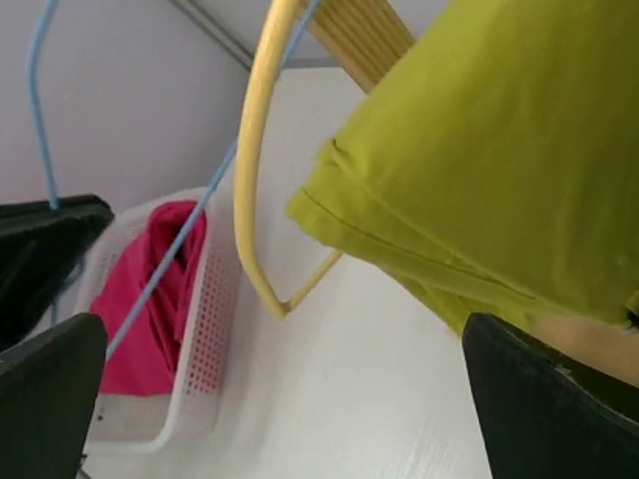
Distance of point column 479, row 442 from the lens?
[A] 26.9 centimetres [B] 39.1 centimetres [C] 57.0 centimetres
C
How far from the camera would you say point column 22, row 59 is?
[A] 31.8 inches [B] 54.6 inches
A
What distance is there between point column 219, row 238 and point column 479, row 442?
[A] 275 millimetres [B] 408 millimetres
B
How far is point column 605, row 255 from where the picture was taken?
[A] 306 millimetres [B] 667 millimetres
A
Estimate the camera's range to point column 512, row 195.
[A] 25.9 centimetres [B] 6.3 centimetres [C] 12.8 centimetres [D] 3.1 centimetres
A
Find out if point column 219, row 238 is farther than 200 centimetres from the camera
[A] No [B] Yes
A
